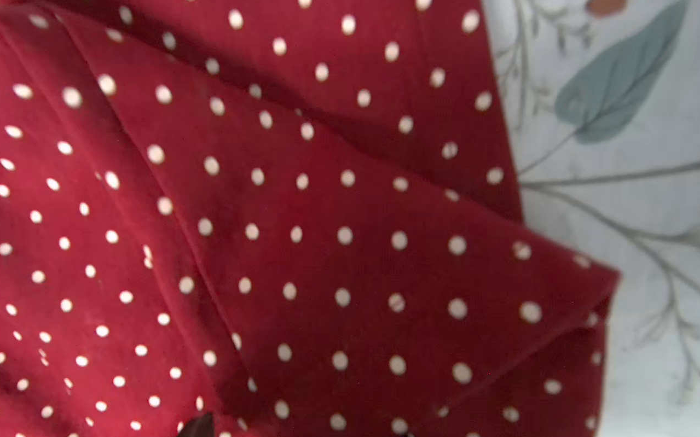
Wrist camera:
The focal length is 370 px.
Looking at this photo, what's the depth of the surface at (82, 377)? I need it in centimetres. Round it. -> 11
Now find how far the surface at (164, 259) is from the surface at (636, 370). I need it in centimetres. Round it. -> 13
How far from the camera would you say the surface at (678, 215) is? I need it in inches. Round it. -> 4
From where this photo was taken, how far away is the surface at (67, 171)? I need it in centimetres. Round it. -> 10
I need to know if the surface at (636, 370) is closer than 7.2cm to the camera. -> No
